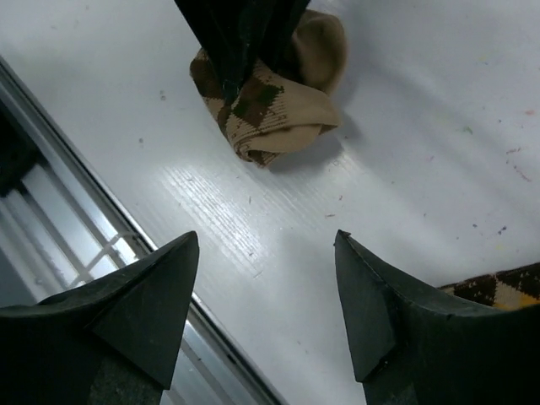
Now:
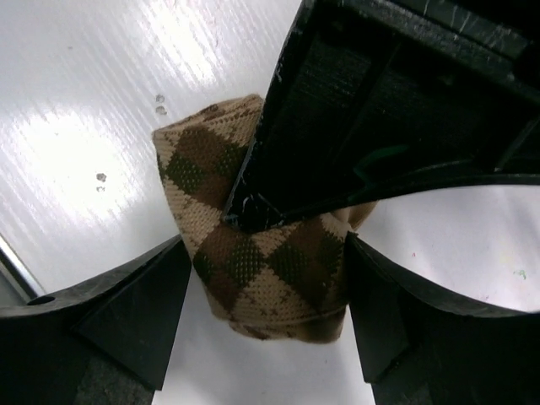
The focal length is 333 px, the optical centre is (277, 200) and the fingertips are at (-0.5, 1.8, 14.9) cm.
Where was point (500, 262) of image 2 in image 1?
[437, 125]
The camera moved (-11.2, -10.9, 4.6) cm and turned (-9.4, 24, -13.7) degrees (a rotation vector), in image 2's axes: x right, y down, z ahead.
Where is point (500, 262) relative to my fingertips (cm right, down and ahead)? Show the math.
In image 1: (437, 125)
Lens distortion: small
Corrected for the turn = (437, 125) rotated by (9.4, -24, 13.7) degrees = (309, 99)
Shift in x = 309 - 500 = -191 px
Pixels from centre = 309 - 277 = 32 px
Depth = (focal length * move right - pixels from centre * move ahead) / shift = (333 * (-11.2) - 32 * 4.6) / (-191) = (-3729.6 - 147.2) / (-191) = -3876.8 / (-191) = 20.3 cm
Right of the camera ~ 13.8 cm
Down from the camera ~ 3.8 cm
Offset = (right, down, depth) - fingertips = (13.8, 3.8, 20.3) - (-0.5, 1.8, 14.9) = (14.3, 2.0, 5.4) cm
Between the fingers? no
